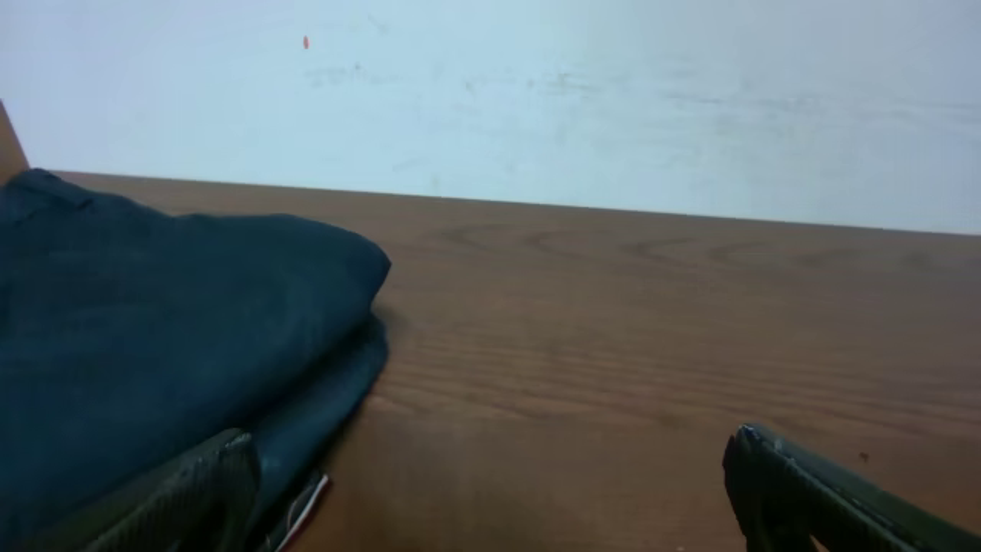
Question: How far left/right must the TCP travel to sit in line with the navy fabric at pixel (186, 319) (inches)?
Answer: I'd say 5.4 inches left.

Question: How far back from the lens is the navy fabric at pixel (186, 319) (inches)?
Answer: 8.7 inches.

